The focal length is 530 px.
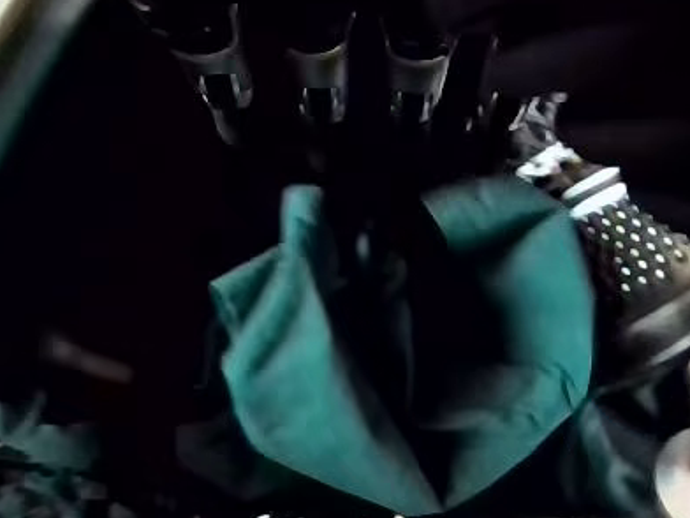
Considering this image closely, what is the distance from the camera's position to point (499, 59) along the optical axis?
56mm

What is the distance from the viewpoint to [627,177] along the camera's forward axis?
63mm

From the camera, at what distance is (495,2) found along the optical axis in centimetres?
5.1

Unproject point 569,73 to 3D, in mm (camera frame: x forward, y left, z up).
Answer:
(54, -24, 20)

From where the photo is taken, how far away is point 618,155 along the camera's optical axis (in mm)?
59

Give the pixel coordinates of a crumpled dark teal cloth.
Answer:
[437,360]

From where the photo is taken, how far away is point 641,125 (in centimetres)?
5.6

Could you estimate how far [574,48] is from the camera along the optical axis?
5.2 centimetres

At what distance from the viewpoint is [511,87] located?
0.189ft

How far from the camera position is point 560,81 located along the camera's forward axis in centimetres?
5.5
